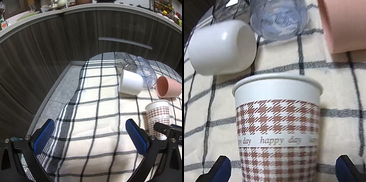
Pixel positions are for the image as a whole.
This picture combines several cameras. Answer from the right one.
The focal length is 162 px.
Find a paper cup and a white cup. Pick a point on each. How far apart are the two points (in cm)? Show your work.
Paper cup: at (278, 144), depth ≈ 9.9 cm
White cup: at (223, 50), depth ≈ 15.0 cm
Gap in the image plane ≈ 10.4 cm
Depth gap = 15.0 - 9.9 = 5.1 cm
Total distance = sqrt(gap in the image plane^2 + depth gap^2) = sqrt(10.4^2 + 5.1^2) = 11.6 cm
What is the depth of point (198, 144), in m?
0.189
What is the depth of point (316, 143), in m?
0.116
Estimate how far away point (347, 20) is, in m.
0.107
